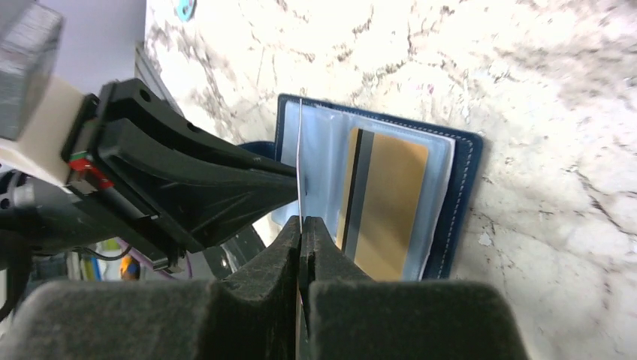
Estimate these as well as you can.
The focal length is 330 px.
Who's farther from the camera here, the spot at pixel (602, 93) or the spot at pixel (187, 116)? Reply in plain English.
Farther: the spot at pixel (187, 116)

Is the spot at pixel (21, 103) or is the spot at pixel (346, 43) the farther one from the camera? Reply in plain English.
The spot at pixel (346, 43), I'd say.

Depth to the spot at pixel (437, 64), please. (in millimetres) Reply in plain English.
Roughly 155 mm.

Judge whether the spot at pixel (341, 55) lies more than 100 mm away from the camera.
yes

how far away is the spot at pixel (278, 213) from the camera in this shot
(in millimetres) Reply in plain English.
The camera is 265 mm from the spot at pixel (278, 213).

